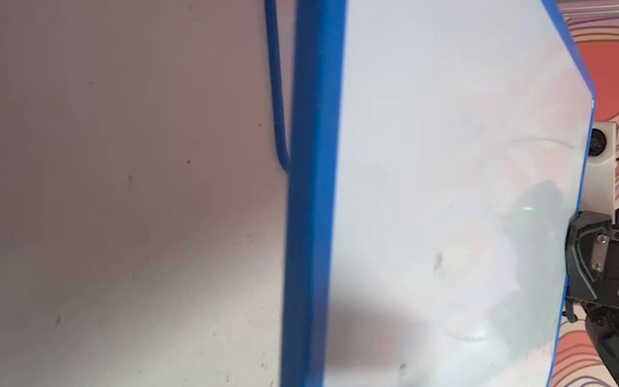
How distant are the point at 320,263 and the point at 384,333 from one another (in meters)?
0.03

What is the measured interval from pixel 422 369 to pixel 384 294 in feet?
0.12

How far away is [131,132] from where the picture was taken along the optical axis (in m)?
0.20

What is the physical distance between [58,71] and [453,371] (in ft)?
0.54

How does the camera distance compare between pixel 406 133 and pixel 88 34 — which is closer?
pixel 406 133

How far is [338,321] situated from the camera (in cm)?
7.5

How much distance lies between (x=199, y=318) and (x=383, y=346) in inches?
6.45

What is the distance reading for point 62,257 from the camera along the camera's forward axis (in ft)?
0.56

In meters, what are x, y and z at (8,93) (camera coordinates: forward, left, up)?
(0.160, 0.090, 0.027)

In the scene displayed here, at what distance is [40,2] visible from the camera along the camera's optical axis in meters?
0.17

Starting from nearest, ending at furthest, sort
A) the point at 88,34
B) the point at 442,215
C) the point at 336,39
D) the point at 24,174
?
the point at 336,39 → the point at 442,215 → the point at 24,174 → the point at 88,34

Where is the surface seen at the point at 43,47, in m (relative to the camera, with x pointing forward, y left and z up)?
(0.171, 0.085, 0.043)

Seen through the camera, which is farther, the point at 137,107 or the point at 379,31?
the point at 137,107

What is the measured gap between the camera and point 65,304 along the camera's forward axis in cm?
17.2

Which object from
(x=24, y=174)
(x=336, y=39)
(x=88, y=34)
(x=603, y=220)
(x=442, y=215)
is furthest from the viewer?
(x=603, y=220)

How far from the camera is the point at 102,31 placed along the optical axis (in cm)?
19.2

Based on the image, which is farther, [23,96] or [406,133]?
[23,96]

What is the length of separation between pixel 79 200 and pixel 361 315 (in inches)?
5.33

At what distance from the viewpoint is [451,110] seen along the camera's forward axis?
0.312 feet

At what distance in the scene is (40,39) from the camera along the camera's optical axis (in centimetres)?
17.1

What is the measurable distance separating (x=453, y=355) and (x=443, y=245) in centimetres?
4.2

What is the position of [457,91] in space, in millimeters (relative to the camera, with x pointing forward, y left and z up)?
(96, -34, 21)

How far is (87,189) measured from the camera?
183 mm
